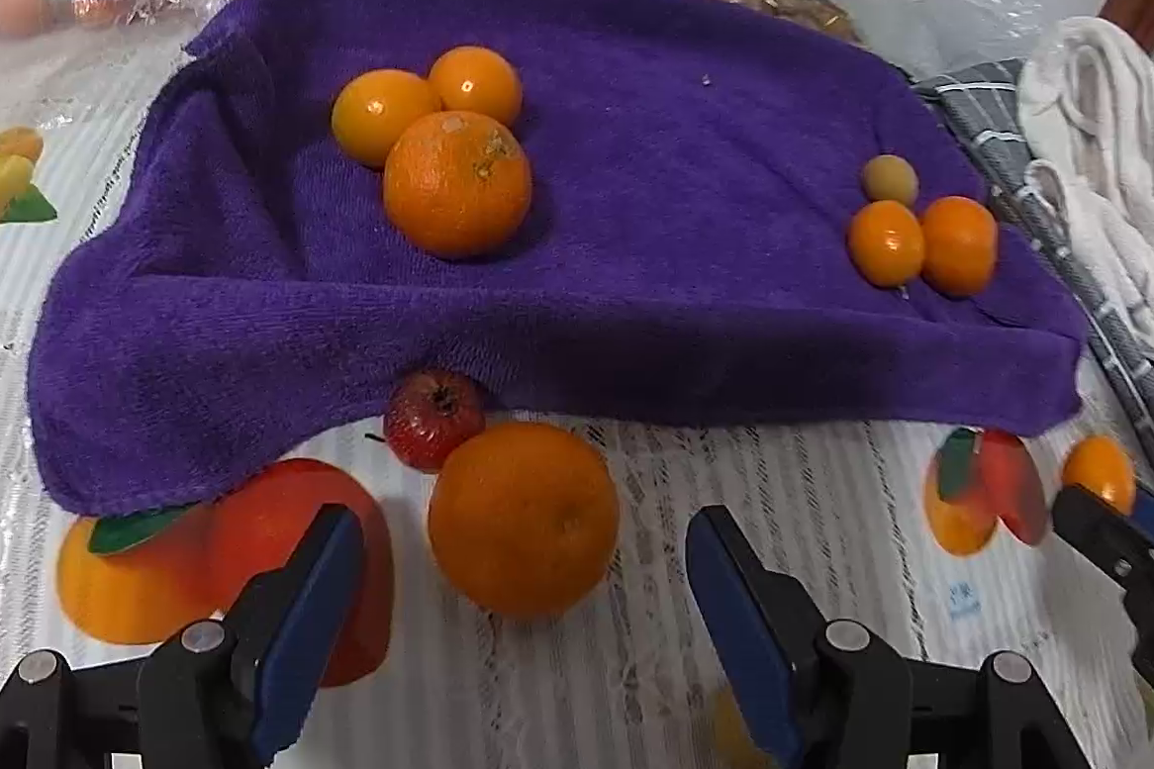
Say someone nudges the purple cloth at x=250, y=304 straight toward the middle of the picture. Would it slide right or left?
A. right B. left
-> A
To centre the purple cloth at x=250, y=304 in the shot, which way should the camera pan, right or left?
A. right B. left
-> B
